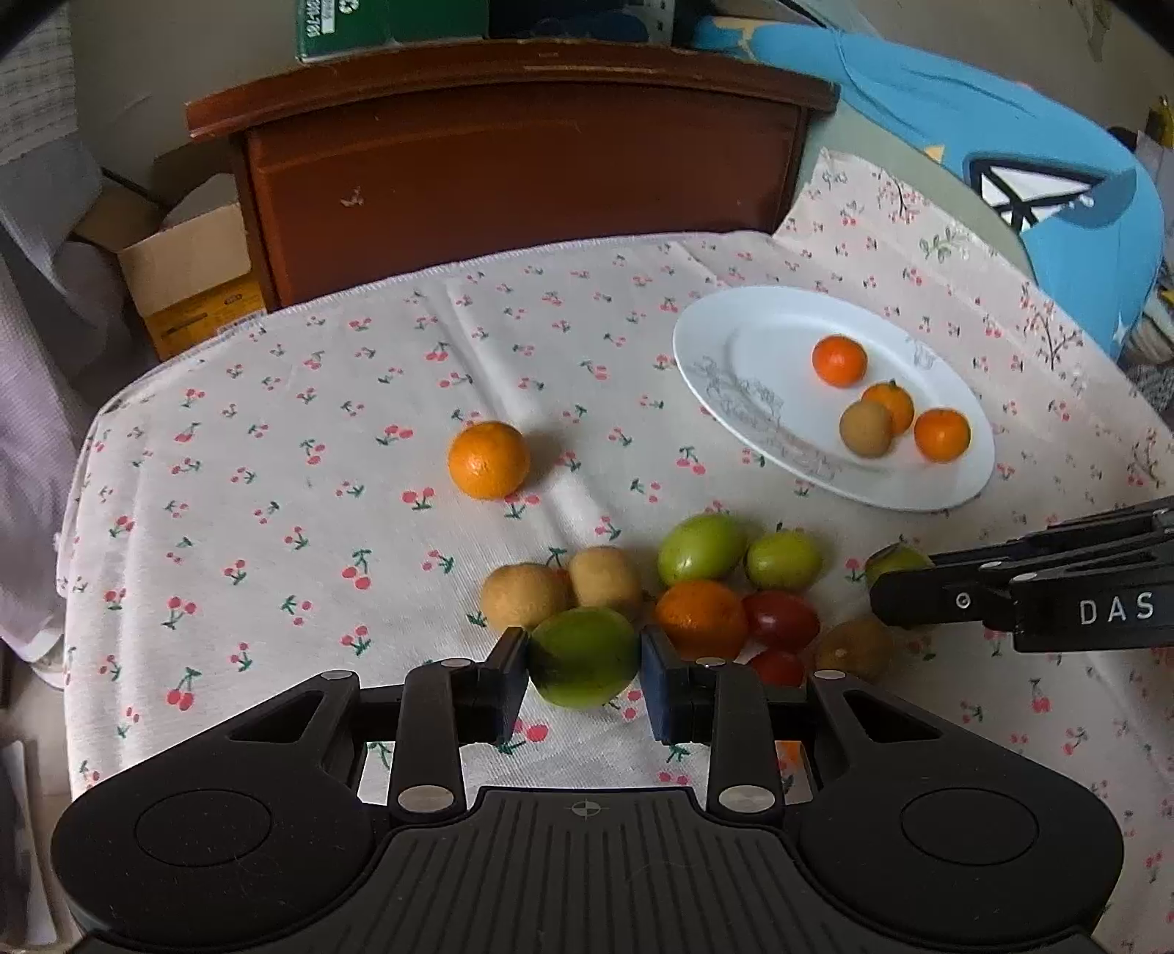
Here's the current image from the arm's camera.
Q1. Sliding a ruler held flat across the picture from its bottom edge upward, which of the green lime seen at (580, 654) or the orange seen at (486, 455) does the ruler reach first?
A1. the green lime

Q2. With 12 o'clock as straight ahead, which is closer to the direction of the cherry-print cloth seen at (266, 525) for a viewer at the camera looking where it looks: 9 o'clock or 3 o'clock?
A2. 9 o'clock

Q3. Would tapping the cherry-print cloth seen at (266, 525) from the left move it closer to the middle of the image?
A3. yes

